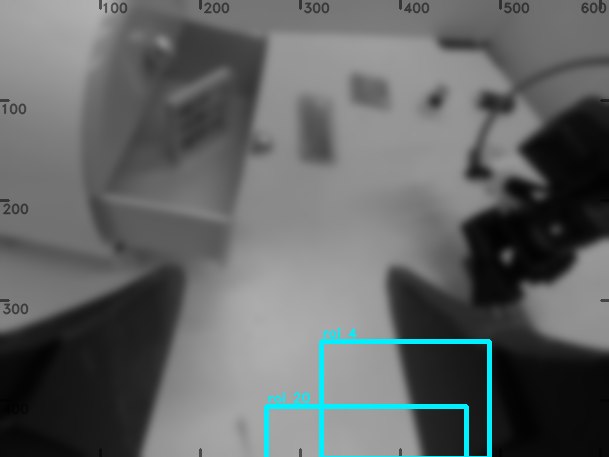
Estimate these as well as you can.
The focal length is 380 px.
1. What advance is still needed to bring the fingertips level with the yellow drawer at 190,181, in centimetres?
17.4cm
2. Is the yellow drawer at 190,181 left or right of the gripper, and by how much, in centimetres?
left by 9.5cm
